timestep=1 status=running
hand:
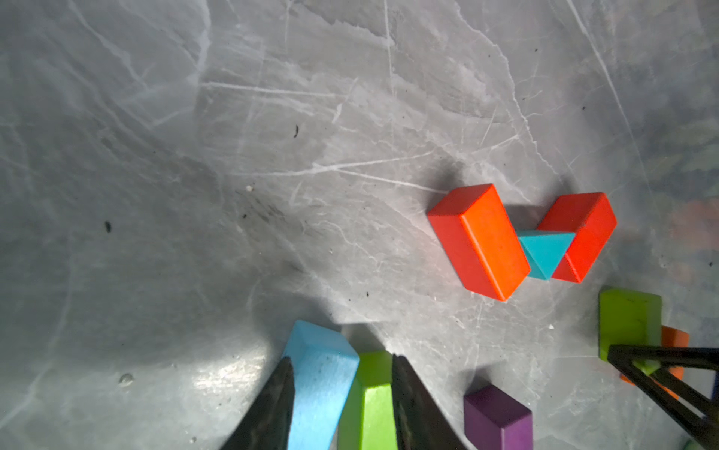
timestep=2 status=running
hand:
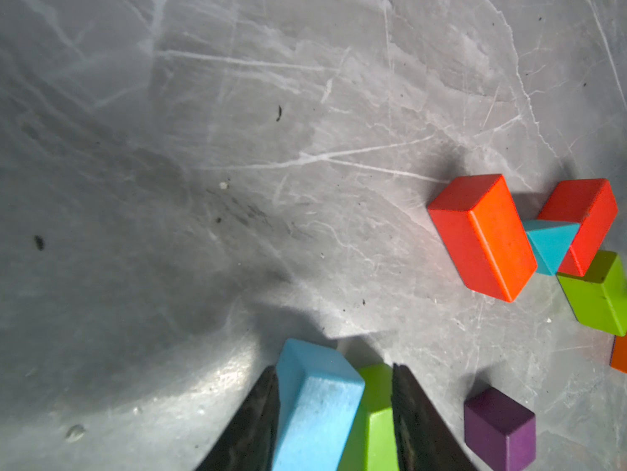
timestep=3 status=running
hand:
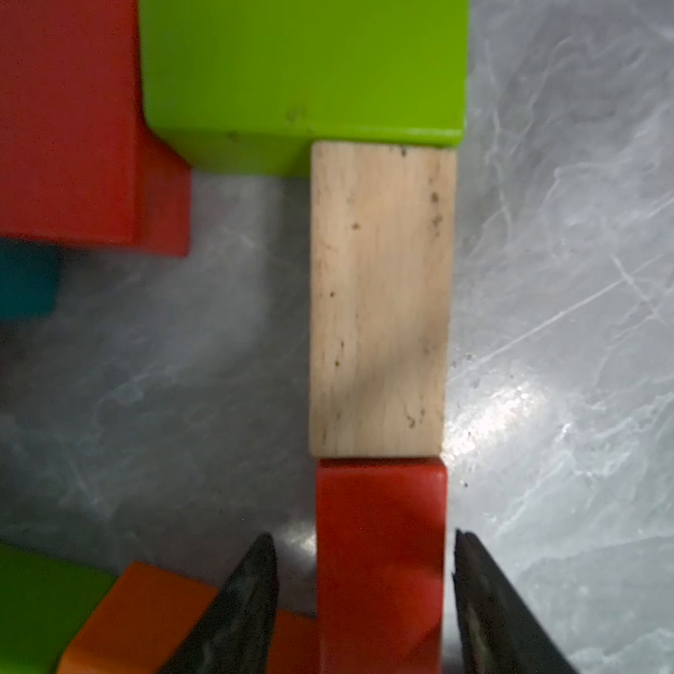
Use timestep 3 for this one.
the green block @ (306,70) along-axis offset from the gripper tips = 2.2 centimeters
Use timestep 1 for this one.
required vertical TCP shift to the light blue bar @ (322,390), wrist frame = 1.6 centimeters down
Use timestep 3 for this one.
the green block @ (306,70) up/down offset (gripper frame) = 9.8 centimeters up
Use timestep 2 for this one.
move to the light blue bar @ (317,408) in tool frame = 1.0 centimeters to the left; 1.4 centimeters down; 0.1 centimeters back
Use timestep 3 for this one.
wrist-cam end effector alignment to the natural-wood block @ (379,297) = 0.0 centimeters to the right; 6.0 centimeters up
